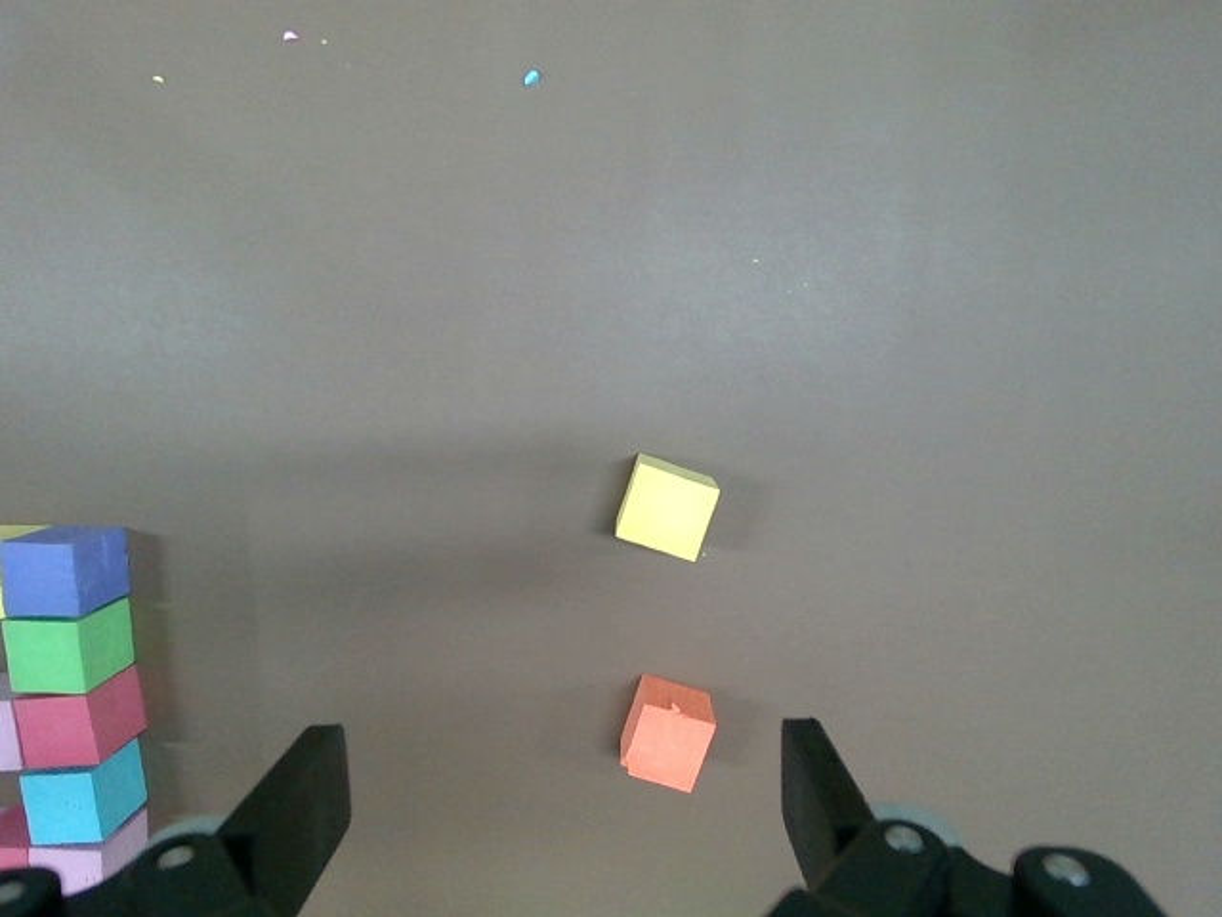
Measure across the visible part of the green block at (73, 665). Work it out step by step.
Physical span ≈ 5.8 cm
Edges: (65, 620), (78, 692)
Span in the image = √((78 - 65)² + (692 - 620)²) = 73 px
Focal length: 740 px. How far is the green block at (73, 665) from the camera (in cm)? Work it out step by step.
Depth = focal length · physical span / span in the image = 740 · 5.8 / 73 = 58.8 cm
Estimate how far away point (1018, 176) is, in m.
0.562
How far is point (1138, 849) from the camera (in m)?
0.643
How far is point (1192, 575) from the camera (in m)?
0.606
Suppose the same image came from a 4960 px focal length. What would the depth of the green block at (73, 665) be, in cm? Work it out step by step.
Depth = focal length · physical span / span in the image = 4960 · 5.8 / 73 = 394.1 cm
